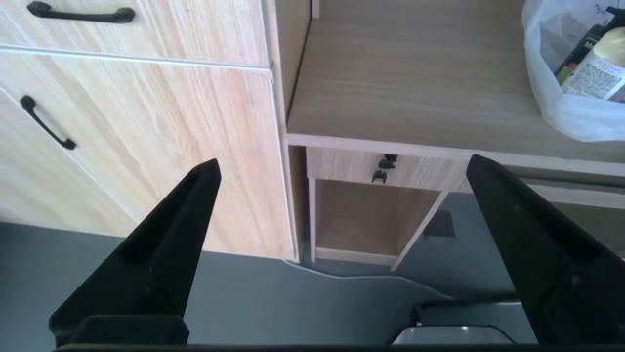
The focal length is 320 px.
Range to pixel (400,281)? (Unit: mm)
1081 millimetres

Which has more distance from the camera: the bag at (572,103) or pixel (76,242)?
pixel (76,242)

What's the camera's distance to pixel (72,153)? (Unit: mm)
633 millimetres

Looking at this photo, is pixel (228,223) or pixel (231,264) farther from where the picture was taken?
pixel (231,264)

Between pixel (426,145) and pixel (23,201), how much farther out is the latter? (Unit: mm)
396 millimetres

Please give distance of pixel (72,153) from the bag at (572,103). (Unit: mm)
855 millimetres

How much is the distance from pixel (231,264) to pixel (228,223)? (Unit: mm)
329 millimetres

